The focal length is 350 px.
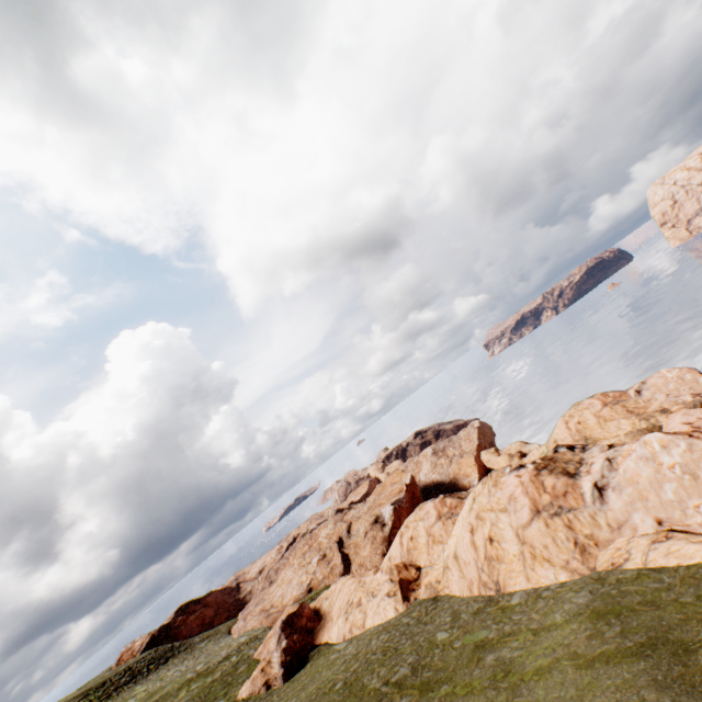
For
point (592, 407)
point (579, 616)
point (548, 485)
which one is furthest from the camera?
point (592, 407)

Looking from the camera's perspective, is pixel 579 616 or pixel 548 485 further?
pixel 548 485

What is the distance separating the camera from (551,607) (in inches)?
669

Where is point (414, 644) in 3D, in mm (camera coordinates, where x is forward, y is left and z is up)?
(20094, -3611, -16797)

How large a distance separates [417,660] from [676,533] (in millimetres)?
14309

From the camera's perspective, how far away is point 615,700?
9500mm

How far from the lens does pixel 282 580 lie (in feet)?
197

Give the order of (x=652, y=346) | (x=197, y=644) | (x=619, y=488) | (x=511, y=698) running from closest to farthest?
(x=511, y=698) → (x=619, y=488) → (x=197, y=644) → (x=652, y=346)

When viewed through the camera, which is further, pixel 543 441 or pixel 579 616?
pixel 543 441

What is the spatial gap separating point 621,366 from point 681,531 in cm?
7240

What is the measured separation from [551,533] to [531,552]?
1.65 m

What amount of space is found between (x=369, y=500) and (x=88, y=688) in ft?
164

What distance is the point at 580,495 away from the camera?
833 inches

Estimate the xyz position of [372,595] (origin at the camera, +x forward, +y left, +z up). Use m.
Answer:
(30.28, -1.85, -21.05)

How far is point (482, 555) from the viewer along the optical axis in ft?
77.2

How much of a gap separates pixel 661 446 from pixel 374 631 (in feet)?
74.0

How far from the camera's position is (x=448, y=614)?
21891 millimetres

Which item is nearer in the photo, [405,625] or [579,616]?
[579,616]

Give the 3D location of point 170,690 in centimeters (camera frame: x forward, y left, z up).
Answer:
(3675, 1889, -3554)

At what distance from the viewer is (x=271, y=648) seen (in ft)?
103

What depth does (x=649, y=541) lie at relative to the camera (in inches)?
679

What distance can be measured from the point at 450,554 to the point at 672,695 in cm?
1940

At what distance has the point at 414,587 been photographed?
28750mm
